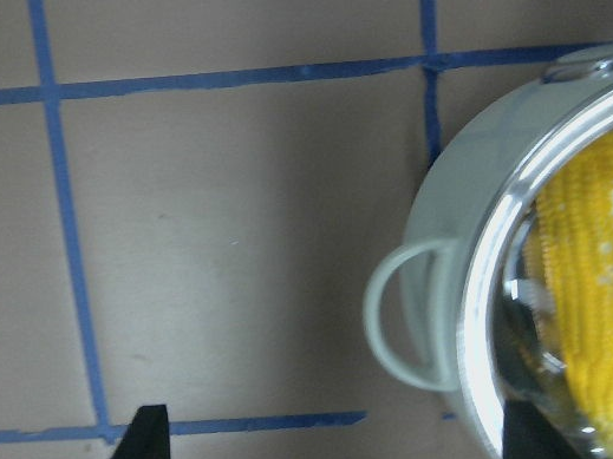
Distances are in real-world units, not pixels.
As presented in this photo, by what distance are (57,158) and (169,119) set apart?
0.079m

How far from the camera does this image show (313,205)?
1.176 ft

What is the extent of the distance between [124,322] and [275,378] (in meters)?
0.110

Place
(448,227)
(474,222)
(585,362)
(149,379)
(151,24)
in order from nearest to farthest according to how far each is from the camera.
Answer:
(474,222), (448,227), (585,362), (151,24), (149,379)

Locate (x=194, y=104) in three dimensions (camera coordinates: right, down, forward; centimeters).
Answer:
(-7.2, -8.0, 34.7)

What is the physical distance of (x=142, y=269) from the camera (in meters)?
0.366

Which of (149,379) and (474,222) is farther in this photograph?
(149,379)

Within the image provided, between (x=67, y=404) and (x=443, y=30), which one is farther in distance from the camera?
(x=67, y=404)

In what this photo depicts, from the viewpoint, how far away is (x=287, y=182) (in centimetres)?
35.6

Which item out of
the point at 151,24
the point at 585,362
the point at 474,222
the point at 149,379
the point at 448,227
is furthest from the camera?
the point at 149,379

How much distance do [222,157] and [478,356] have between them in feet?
0.654

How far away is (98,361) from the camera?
377mm

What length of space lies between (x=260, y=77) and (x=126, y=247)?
0.143 meters

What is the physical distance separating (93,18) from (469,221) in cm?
26.2

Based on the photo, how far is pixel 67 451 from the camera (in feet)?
1.275

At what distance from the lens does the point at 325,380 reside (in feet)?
1.243

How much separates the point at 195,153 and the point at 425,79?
0.505 ft

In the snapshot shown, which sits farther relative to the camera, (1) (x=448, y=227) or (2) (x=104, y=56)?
(2) (x=104, y=56)

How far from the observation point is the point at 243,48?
1.121ft

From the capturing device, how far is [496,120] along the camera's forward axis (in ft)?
0.970

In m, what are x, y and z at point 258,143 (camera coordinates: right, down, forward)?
(-0.031, -0.056, 0.352)

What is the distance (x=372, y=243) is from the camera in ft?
1.190

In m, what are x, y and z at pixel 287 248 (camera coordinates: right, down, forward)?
(-0.013, 0.012, 0.363)
